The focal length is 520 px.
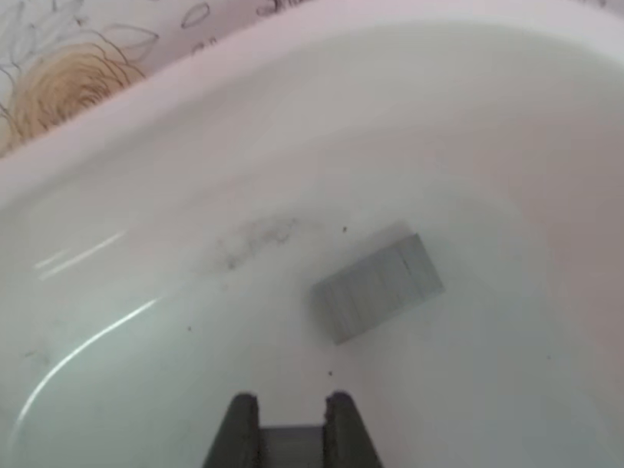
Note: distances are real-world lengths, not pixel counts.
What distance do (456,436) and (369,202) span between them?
0.050m

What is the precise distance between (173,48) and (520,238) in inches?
3.81

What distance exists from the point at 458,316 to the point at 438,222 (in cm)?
2.0

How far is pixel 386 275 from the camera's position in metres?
0.123

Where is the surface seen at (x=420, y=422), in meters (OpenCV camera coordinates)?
(0.023, 0.037, 0.123)

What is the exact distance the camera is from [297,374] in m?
0.125

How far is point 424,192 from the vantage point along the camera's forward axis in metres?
0.121

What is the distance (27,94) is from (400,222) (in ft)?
0.340

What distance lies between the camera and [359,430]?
0.089 metres

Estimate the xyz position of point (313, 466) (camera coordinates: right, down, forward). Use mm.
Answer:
(0, 34, 92)

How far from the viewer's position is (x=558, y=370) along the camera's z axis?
119 mm

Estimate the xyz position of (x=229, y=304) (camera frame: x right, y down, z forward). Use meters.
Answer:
(-0.020, 0.014, 0.126)

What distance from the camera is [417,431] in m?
0.123

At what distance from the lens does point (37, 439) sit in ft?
0.418

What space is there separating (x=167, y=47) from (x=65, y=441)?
0.092 meters

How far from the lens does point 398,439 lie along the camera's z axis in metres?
0.123

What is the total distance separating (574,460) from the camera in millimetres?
120
